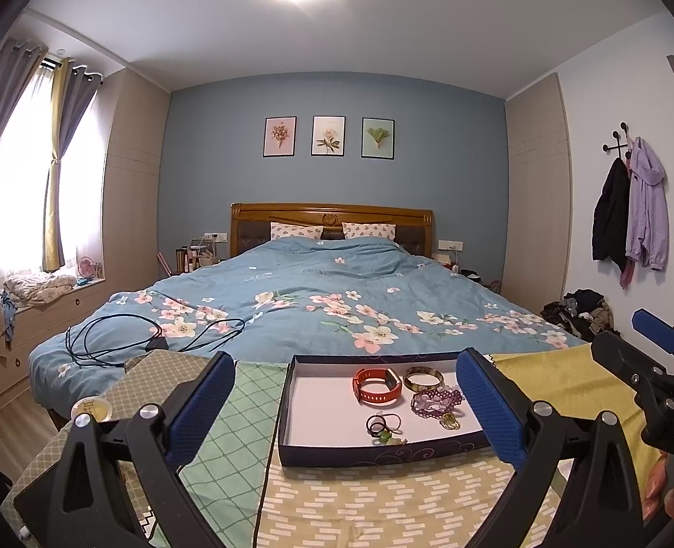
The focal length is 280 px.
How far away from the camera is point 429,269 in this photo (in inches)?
70.23

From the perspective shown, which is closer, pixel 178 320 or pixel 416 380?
pixel 416 380

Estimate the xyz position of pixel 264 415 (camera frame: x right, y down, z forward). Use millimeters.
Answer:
(-88, 169, 292)

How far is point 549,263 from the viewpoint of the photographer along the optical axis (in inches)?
69.35

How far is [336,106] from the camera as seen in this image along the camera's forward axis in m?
2.24

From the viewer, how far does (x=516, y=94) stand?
74.91 inches

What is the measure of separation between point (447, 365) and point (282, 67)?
2.80m

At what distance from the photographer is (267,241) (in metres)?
2.34

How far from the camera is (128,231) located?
2.01 metres

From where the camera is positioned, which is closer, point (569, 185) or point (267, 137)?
point (569, 185)

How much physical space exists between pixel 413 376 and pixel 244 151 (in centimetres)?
254.9

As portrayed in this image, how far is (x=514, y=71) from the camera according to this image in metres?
1.54

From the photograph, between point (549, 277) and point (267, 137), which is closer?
point (549, 277)

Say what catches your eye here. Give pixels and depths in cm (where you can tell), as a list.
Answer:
- small yellowish ring-shaped charm [450,421]
- bed [342,299]
- shallow rectangular tray [378,452]: 21.6 cm
- small round lidded tub [90,409]
- grey-green lattice-patterned mat [162,375]: 33.5 cm
- purple beaded bracelet [436,401]

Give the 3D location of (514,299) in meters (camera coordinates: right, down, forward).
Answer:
(1.701, 0.242, 2.249)

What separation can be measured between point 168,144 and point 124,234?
108.7cm

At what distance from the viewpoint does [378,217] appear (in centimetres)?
233.6

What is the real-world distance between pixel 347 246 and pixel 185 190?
1770mm
